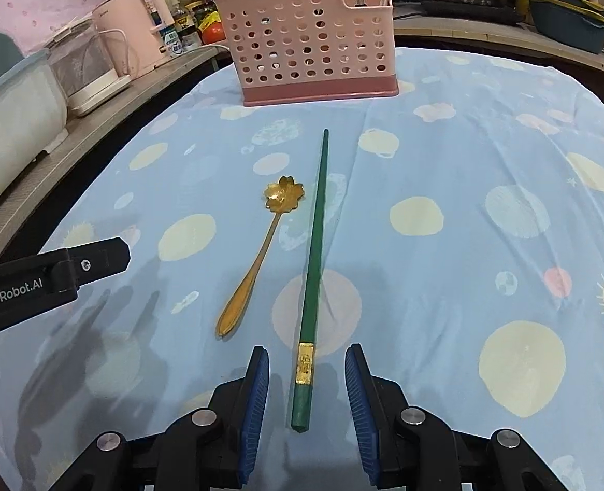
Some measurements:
> For this image, is the camera closer to pixel 445,431 or not, when compared with pixel 205,369?
Yes.
> how far is it pixel 538,353 to pixel 284,58
350 mm.
> Which is closer to where the photo was taken from, pixel 489,433 or pixel 284,58?
Pixel 489,433.
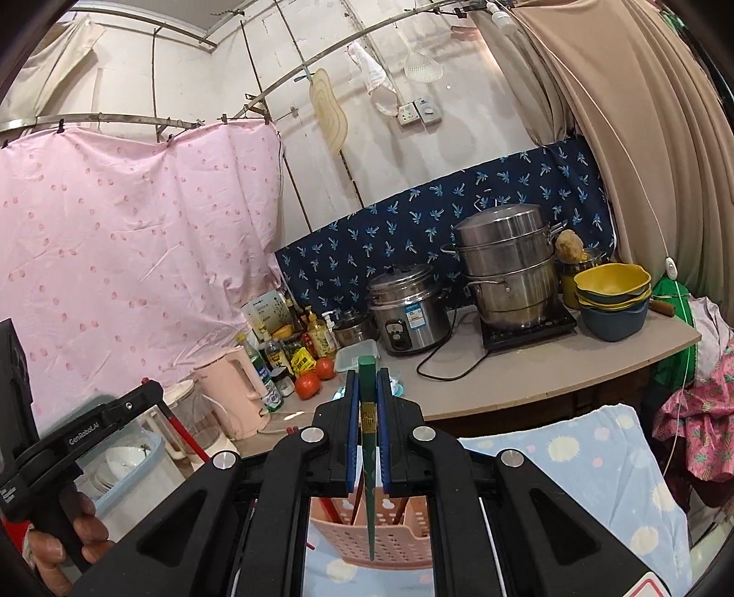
> For this image, is the camera closer to pixel 312,357 or not, when compared with pixel 184,295?
No.
> how far is it pixel 351,360 to pixel 312,357
227 mm.
> Which is closer to where the photo was taken from, pixel 343,97 or pixel 351,360?
Pixel 351,360.
